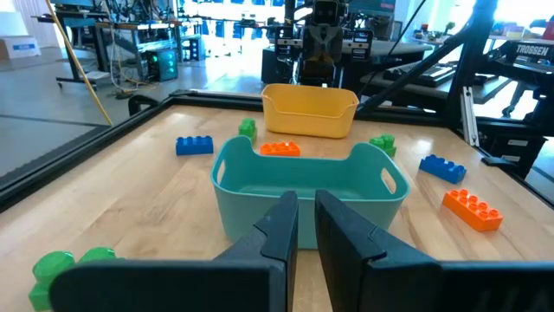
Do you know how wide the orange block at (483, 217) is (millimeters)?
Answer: ~33 millimeters.
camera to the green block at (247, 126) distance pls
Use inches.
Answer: ~21.6 inches.
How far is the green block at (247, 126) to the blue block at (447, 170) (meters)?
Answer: ~0.360 meters.
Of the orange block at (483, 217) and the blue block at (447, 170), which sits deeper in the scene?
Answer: The blue block.
